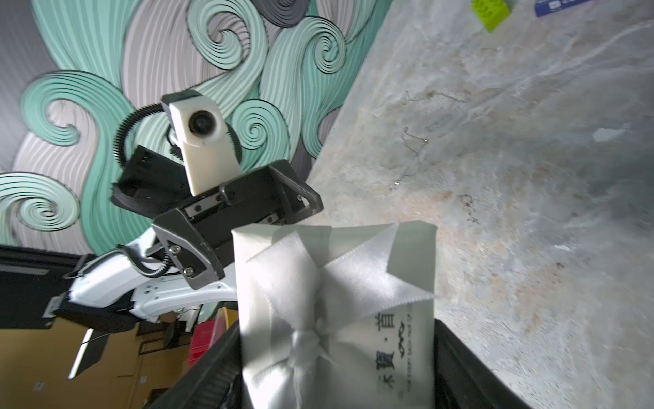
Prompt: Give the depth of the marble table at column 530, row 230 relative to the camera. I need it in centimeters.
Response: about 25.0 centimeters

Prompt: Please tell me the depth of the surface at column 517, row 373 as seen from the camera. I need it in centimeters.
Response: about 22.4 centimeters

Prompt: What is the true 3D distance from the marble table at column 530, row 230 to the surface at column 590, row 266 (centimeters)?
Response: about 5.2 centimeters

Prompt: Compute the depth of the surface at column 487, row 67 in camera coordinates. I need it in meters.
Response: about 0.348 meters

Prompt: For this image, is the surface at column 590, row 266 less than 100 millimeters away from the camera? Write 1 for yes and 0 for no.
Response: 0

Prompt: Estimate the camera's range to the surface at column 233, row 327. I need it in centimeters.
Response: about 8.9 centimeters

